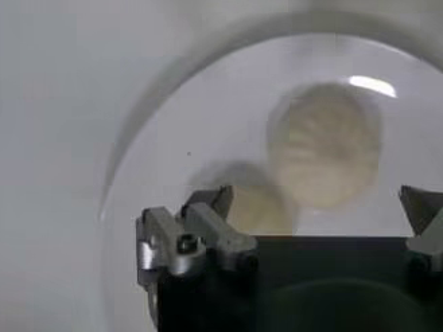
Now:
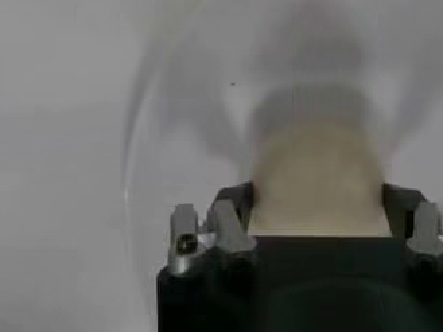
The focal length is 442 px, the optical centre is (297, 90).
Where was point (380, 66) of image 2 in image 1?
[307, 147]
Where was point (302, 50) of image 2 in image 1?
[249, 130]
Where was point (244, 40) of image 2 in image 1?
[206, 120]
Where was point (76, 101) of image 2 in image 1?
[74, 148]
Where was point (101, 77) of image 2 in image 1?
[96, 132]
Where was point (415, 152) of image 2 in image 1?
[326, 215]
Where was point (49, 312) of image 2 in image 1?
[30, 308]
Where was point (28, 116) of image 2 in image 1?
[36, 156]
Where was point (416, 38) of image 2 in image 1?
[336, 129]
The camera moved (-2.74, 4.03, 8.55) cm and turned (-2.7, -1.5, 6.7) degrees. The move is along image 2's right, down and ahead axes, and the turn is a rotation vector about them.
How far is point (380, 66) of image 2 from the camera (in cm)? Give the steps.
In image 1: (307, 147)
Lens distortion: small
Corrected for the turn = (307, 147) rotated by (2.7, 1.5, -6.7) degrees = (324, 124)
Parallax in y = 124 - 66 = 58 px
Pixels from centre = 124 - 90 = 34 px
Depth = (focal length * move down - pixels from centre * move ahead) / parallax = (442 * 4.03 - 34 * 8.55) / 58 = (1781.26 - 290.7) / 58 = 1490.56 / 58 = 25.7 cm
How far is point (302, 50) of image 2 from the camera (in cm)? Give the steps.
In image 1: (249, 130)
Lens distortion: small
Corrected for the turn = (249, 130) rotated by (2.7, 1.5, -6.7) degrees = (265, 114)
Parallax in y = 114 - 50 = 64 px
Pixels from centre = 114 - 90 = 24 px
Depth = (focal length * move down - pixels from centre * move ahead) / parallax = (442 * 4.03 - 24 * 8.55) / 64 = (1781.26 - 205.2) / 64 = 1576.06 / 64 = 24.6 cm
